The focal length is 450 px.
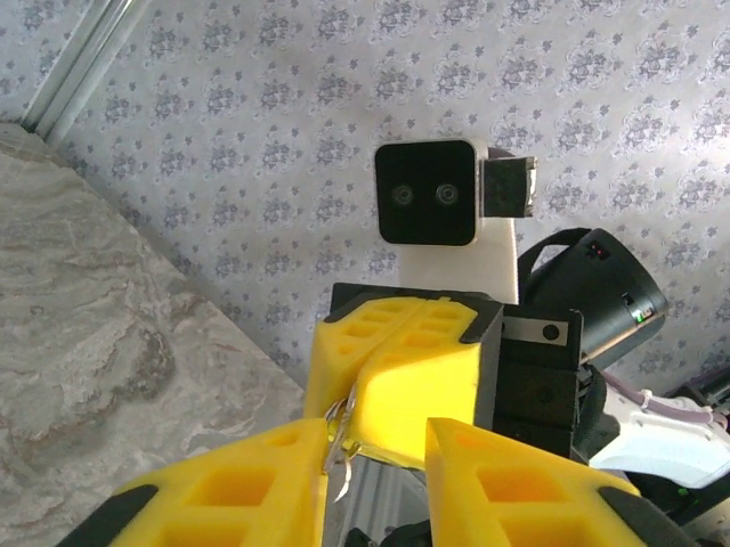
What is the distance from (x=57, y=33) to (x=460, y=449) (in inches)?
31.92

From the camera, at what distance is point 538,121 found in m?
0.622

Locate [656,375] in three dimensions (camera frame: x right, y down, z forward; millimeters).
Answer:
(449, 159, 695)

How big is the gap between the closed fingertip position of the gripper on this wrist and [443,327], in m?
0.051

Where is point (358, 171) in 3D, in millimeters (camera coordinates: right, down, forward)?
(-18, -155, 677)

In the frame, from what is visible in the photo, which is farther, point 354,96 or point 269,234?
point 269,234

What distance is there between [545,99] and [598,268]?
1.492 feet

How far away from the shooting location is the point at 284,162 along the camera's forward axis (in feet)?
2.264

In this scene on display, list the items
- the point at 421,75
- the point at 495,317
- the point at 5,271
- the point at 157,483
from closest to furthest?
1. the point at 157,483
2. the point at 495,317
3. the point at 5,271
4. the point at 421,75

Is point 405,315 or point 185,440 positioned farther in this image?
point 185,440

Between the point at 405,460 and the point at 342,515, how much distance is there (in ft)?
1.815

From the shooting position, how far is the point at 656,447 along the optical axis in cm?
34.1

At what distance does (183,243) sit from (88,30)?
0.338 m

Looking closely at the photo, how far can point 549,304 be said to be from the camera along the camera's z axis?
23.6 centimetres

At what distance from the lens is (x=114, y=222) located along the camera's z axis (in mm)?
663

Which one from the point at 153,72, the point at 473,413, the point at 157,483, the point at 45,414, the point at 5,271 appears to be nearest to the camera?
the point at 157,483

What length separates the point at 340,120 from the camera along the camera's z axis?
661mm

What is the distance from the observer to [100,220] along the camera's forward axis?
644 mm

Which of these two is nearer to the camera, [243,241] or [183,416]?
[183,416]

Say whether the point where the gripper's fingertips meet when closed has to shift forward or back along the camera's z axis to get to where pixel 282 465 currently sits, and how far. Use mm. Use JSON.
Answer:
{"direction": "back", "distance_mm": 23}

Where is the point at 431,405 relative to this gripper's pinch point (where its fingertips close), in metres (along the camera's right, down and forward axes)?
(0.014, -0.002, 0.018)

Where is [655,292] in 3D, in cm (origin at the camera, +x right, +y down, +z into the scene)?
(15.3, 1.0, 23.9)

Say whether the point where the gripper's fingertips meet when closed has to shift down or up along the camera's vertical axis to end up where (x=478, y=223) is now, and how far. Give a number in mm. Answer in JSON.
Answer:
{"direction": "up", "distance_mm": 55}

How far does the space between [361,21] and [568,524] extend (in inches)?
26.92

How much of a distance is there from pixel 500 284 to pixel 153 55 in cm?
70.7

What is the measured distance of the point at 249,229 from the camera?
2.389ft

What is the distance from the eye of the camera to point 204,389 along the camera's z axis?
0.569m
